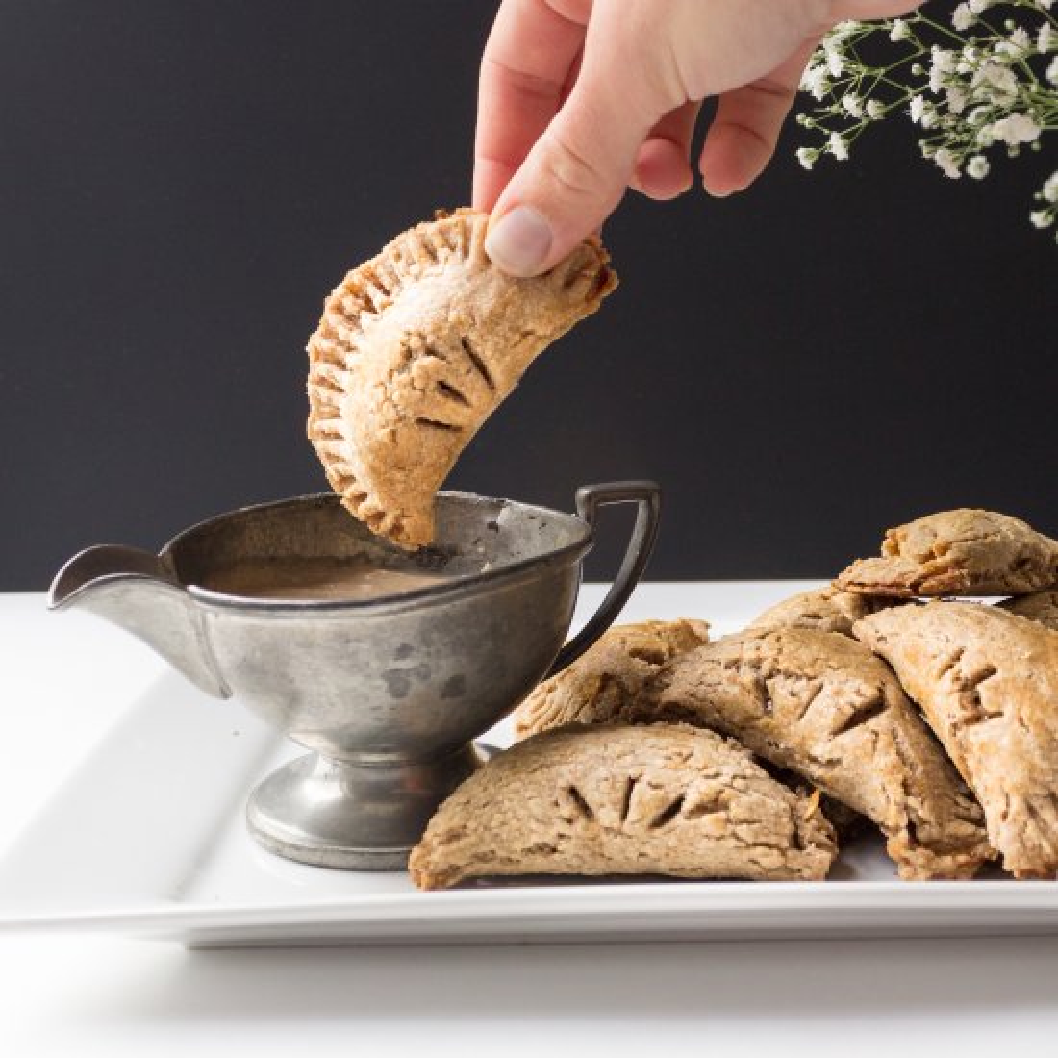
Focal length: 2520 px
Ignore everything else; how wide is the gravy boat handle? Tell me briefly. -> Maybe 23 millimeters.
If I'm looking through this camera, how far away is the gravy boat handle? Tell me briefly. -> Close to 685 millimeters.
Okay, and how long is the gravy boat handle? Tell me briefly. -> 57 millimeters or so.
